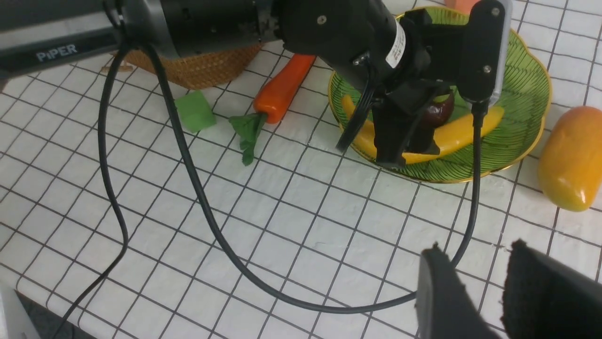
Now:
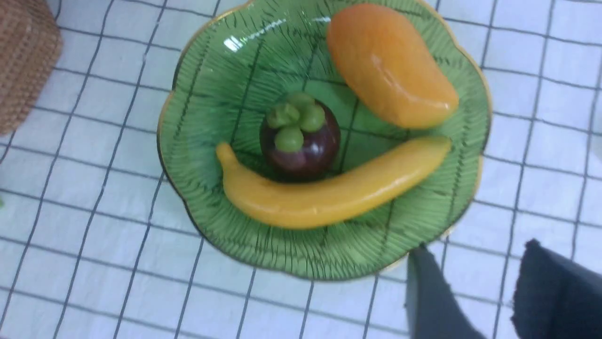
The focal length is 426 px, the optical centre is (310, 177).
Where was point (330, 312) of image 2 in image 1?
[425, 213]
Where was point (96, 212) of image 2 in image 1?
[274, 133]
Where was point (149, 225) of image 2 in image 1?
[307, 146]
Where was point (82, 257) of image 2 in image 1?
[261, 159]
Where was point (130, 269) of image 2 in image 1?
[292, 170]
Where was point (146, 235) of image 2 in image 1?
[304, 151]
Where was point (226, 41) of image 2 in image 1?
hidden
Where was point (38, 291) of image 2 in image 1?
[230, 175]
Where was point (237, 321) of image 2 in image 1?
[359, 210]
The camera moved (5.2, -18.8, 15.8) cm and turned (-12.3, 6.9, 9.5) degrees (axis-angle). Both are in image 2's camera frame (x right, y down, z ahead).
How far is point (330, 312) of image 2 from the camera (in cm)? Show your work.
Same point in image 1: (425, 213)
Lens distortion: small
Corrected for the turn = (425, 213) rotated by (12.3, -6.9, -9.5) degrees = (369, 107)
Shift in y = 107 - 312 = -205 px
Pixels from centre = 107 - 177 = -70 px
Depth = (focal length × move down - pixels from centre × move ahead) / shift = (426 × (-18.8) - (-70) × 15.8) / (-205) = (-8008.8 - (-1106)) / (-205) = -6902.8 / (-205) = 33.7 cm
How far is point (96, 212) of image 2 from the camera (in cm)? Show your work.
Same point in image 1: (274, 133)
Lens distortion: small
Corrected for the turn = (274, 133) rotated by (12.3, -6.9, -9.5) degrees = (203, 47)
Shift in y = 47 - 212 = -165 px
Pixels from centre = 47 - 177 = -130 px
Depth = (focal length × move down - pixels from centre × move ahead) / shift = (426 × (-18.8) - (-130) × 15.8) / (-165) = (-8008.8 - (-2054)) / (-165) = -5954.8 / (-165) = 36.1 cm
